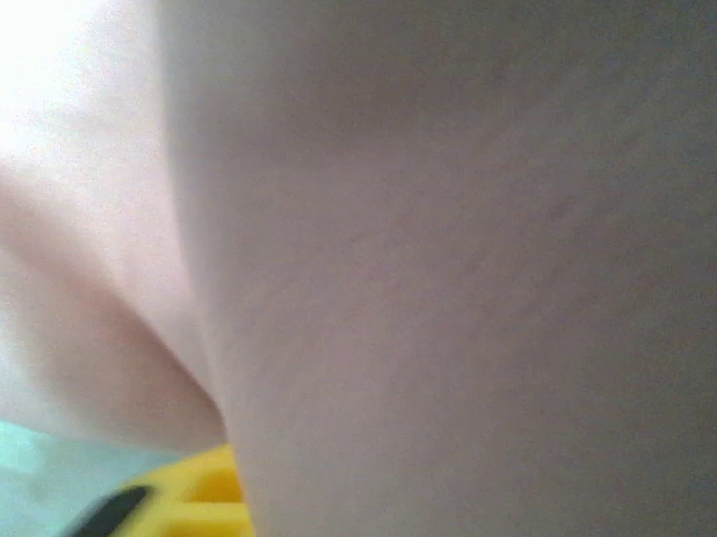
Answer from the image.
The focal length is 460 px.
(1) Along the viewing direction, how far away is the surface at column 72, row 501? Use a full sentence.
Solution: The camera depth at the surface at column 72, row 501 is 13.1 cm.
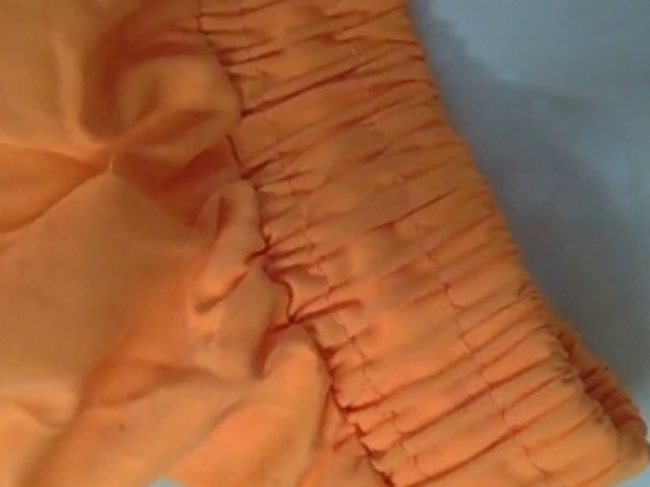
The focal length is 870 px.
(2) Along the viewing direction, how far away is the surface at column 532, row 102? Use a full sentence.
Solution: The camera depth at the surface at column 532, row 102 is 15.7 cm.
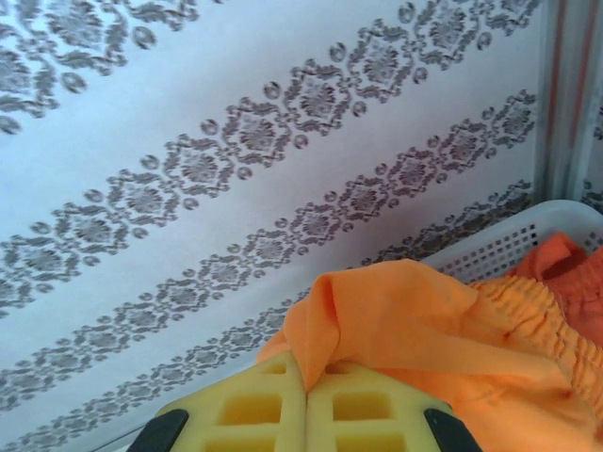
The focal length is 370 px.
(3) Along the viewing direction, how far away is the surface at column 510, row 227? Use a full sentence.
Solution: The camera depth at the surface at column 510, row 227 is 42.4 cm.
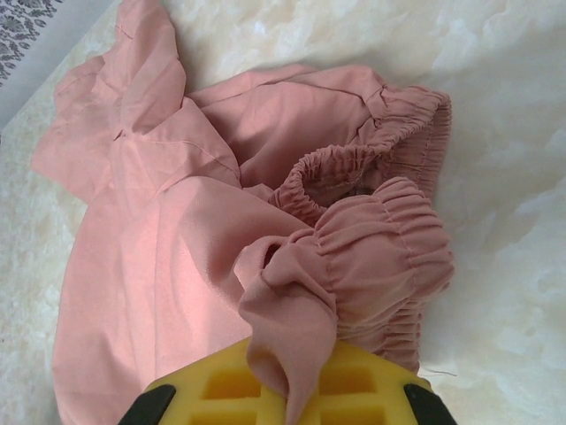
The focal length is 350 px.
(4) Along the viewing direction, how far away is the surface at column 173, row 66? Use a full sentence.
Solution: The camera depth at the surface at column 173, row 66 is 32.1 cm.
